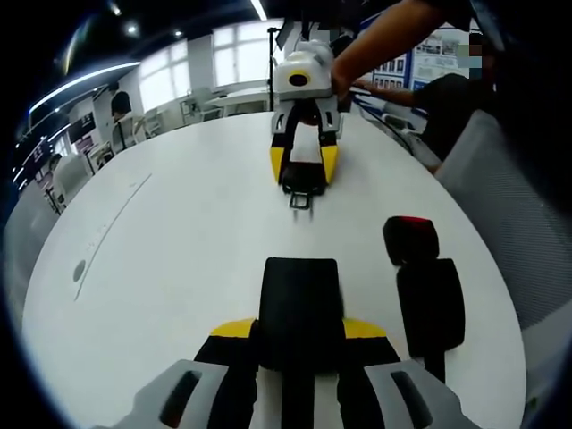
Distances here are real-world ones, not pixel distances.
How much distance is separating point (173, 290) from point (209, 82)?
15.605ft

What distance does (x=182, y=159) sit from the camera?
0.34 m

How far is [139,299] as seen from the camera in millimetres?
129

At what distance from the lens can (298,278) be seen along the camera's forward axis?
11.2 cm

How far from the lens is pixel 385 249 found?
0.17 metres

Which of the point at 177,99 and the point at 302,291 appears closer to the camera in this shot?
the point at 302,291

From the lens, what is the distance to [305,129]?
1.393ft

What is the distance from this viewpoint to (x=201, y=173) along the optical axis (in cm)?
28.2

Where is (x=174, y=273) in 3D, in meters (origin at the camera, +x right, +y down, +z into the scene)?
(-0.117, 0.043, 0.154)

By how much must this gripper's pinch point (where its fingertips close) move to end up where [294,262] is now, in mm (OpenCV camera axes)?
(-4, -37, 4)

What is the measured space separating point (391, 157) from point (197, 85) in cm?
475.3

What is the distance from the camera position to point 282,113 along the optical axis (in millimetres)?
229

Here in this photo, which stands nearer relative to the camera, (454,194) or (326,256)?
(326,256)

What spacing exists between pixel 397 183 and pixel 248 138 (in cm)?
32.2

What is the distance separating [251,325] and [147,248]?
0.569 ft

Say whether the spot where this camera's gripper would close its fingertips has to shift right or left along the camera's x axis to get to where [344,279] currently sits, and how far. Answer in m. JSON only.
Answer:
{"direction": "right", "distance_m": 0.038}

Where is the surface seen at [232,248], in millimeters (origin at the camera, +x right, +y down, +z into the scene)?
(-60, 19, 174)

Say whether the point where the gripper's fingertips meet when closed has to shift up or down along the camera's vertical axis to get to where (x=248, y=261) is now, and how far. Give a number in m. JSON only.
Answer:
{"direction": "up", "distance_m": 0.029}

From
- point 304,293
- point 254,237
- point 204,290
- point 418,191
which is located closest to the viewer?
point 304,293

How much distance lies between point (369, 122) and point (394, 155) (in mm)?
273

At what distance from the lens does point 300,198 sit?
22.3 centimetres

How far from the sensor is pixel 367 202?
0.22 m

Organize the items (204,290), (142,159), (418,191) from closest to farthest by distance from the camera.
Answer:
(204,290) < (418,191) < (142,159)

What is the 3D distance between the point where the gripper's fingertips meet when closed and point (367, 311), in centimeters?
5.5

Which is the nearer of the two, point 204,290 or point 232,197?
point 204,290

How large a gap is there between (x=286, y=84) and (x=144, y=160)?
0.46 m

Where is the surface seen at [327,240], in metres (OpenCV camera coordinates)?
(0.031, 0.012, 0.180)
